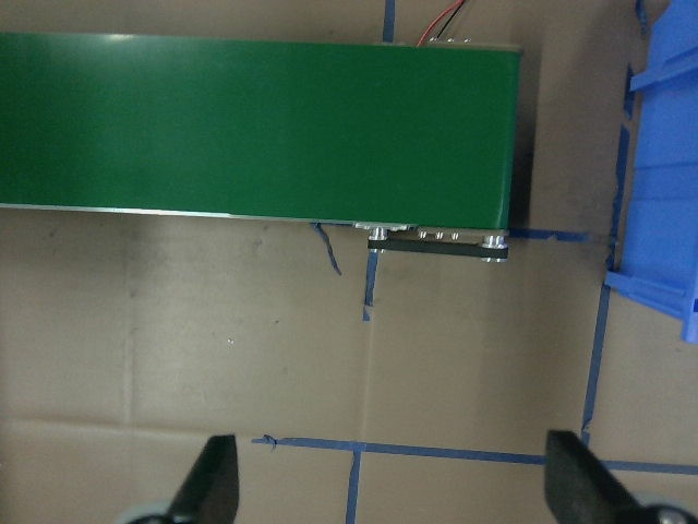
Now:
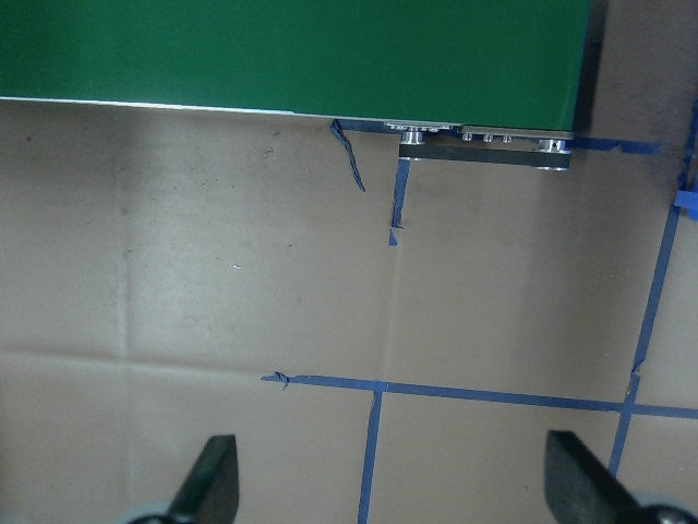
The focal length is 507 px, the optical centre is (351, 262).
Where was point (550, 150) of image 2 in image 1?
[490, 244]
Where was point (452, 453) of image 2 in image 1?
[424, 508]
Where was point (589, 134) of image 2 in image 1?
[528, 226]
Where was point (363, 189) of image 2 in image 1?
[340, 273]
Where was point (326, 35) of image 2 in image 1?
[305, 157]
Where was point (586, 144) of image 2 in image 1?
[526, 234]
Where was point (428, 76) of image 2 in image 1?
[387, 188]
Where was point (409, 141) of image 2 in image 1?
[376, 237]
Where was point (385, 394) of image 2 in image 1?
[363, 454]
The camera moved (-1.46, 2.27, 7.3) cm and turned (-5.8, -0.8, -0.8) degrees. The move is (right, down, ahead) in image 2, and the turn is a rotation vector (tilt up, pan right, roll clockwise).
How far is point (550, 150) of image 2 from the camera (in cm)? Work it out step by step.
In image 1: (490, 244)
Lens distortion: small
With the camera's turn undone = (490, 244) rotated by (5.8, 0.8, 0.8) degrees = (499, 194)
Parallax in x = 499 − 550 = -51 px
Pixels from centre = 499 − 351 = 148 px
Depth = (focal length × move right − pixels from centre × move ahead) ÷ parallax = (507 × (-1.46) − 148 × 7.3) ÷ (-51) = (-740.22 − 1080.4) ÷ (-51) = -1820.62 ÷ (-51) = 35.7 cm
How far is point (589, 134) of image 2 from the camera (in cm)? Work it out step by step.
In image 1: (528, 226)
Lens distortion: small
With the camera's turn undone = (528, 226) rotated by (5.8, 0.8, 0.8) degrees = (539, 176)
Parallax in x = 539 − 589 = -50 px
Pixels from centre = 539 − 351 = 188 px
Depth = (focal length × move right − pixels from centre × move ahead) ÷ parallax = (507 × (-1.46) − 188 × 7.3) ÷ (-50) = (-740.22 − 1372.4) ÷ (-50) = -2112.62 ÷ (-50) = 42.3 cm
